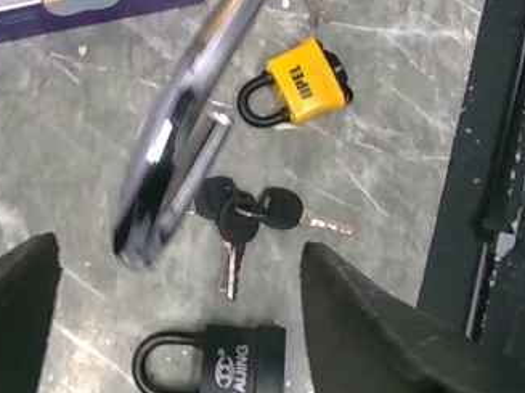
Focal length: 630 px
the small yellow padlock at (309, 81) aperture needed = 4.5 cm
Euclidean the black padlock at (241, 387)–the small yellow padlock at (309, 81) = 18.8 cm
